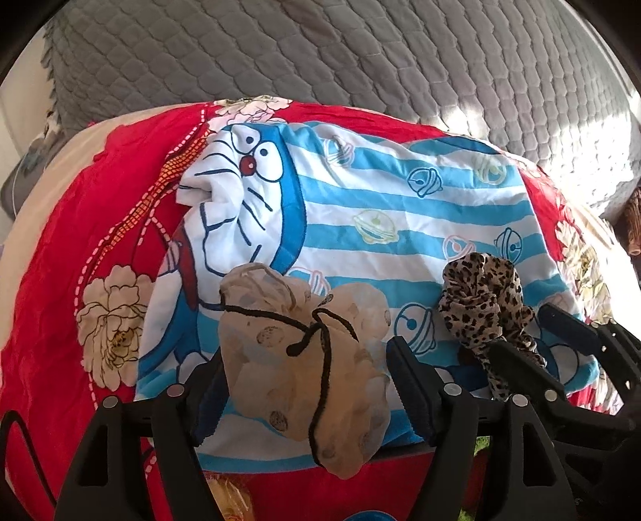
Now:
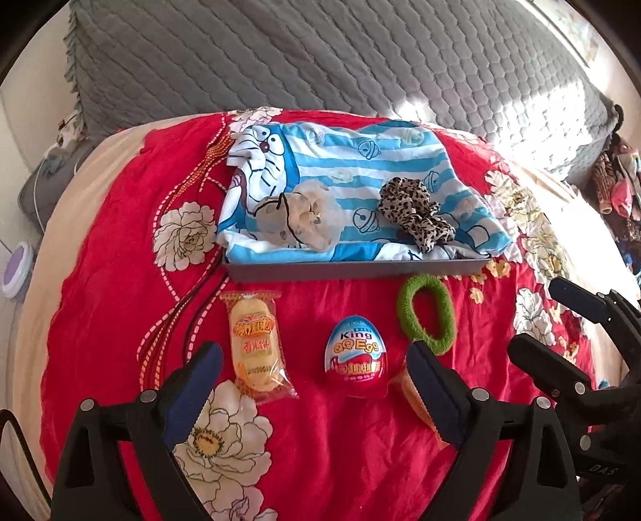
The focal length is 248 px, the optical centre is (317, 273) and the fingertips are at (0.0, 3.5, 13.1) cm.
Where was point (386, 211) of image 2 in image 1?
[455, 323]
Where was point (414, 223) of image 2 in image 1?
[492, 348]
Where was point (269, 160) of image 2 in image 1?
[254, 190]
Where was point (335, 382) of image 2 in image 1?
out of view
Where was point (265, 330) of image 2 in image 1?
out of view
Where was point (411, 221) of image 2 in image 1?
[490, 347]
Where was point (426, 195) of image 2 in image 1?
[520, 298]
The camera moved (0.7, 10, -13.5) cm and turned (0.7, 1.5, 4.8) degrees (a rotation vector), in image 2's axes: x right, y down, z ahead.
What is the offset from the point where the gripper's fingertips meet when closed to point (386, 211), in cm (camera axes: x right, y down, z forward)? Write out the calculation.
Match in image 1: (455, 323)
Lens distortion: large, but it mostly cancels out here
Corrected for the turn = (455, 323) rotated by (-0.7, -1.5, -4.8) degrees = (451, 314)
Parallax in y = 314 - 211 = 103 px
Pixels from centre = 314 - 273 = 41 px
Depth = (focal length * move down - pixels from centre * move ahead) / parallax = (248 * 10 - 41 * (-13.5)) / 103 = (2480 - (-553.5)) / 103 = 3033.5 / 103 = 29.5 cm
Right of the camera ≈ 8.6 cm
Down from the camera ≈ -7.8 cm
From the fingertips = (right, down, depth) - fingertips = (8.6, -7.8, 29.5) - (0.0, 3.5, 13.1) = (8.6, -11.3, 16.4) cm
Between the fingers? no
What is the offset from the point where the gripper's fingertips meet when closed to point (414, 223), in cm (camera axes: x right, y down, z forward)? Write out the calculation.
Match in image 1: (492, 348)
Lens distortion: too large to triangulate
Depth by eye ≈ 26.1 cm
Right of the camera ≈ 10.9 cm
Down from the camera ≈ -5.6 cm
From the fingertips = (right, down, depth) - fingertips = (10.9, -5.6, 26.1) - (0.0, 3.5, 13.1) = (10.9, -9.1, 13.0) cm
Between the fingers? no
